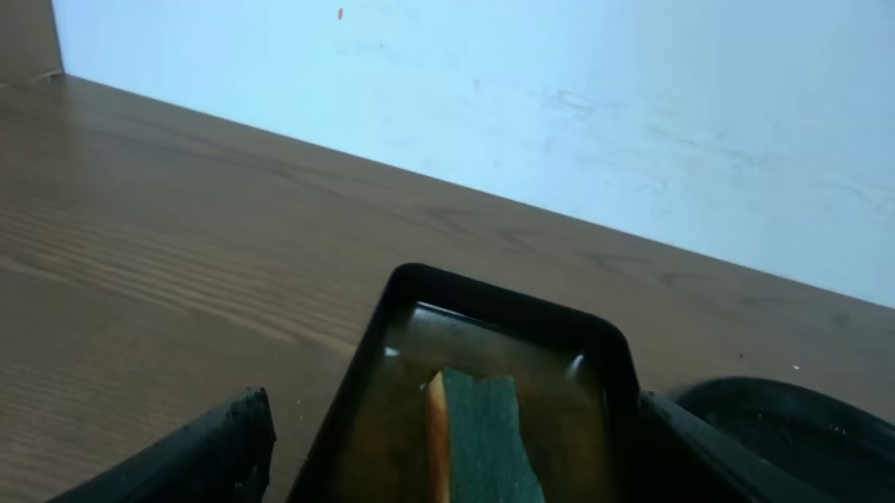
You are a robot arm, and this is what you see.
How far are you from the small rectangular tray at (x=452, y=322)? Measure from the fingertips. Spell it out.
Twenty-eight centimetres
